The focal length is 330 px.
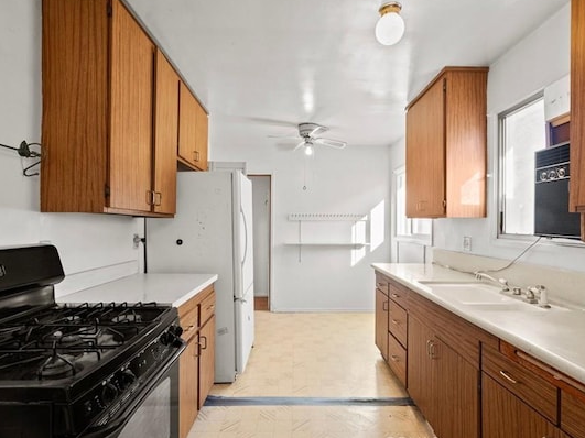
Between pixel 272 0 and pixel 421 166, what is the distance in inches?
69.3

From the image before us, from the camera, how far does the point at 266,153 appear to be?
4736 mm

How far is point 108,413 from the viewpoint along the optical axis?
0.88 metres

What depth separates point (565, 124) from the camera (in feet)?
5.73

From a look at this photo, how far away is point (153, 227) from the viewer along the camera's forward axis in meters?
2.61

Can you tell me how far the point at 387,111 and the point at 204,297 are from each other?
2.50 metres

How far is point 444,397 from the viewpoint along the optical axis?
1.71 metres

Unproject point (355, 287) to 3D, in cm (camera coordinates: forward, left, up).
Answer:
(477, -92, -100)

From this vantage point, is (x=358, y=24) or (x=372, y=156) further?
(x=372, y=156)

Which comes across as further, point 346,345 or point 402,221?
point 402,221

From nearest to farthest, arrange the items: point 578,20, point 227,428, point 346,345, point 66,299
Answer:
point 578,20 → point 66,299 → point 227,428 → point 346,345

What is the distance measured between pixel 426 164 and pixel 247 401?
7.49ft

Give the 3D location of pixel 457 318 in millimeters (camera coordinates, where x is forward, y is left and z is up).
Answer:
(1586, -804, -485)

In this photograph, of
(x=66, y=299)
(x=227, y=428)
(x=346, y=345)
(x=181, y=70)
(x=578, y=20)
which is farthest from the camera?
(x=346, y=345)

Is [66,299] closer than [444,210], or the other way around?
[66,299]

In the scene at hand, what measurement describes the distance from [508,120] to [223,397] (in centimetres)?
287

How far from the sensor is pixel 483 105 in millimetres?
2402

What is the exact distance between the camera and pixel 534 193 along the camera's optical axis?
1.86 m

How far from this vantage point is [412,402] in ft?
7.71

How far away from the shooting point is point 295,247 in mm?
4786

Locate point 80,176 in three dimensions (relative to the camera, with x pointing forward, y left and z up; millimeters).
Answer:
(1539, 988, 198)

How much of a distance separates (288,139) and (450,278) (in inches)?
107

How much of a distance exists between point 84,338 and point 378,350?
112 inches
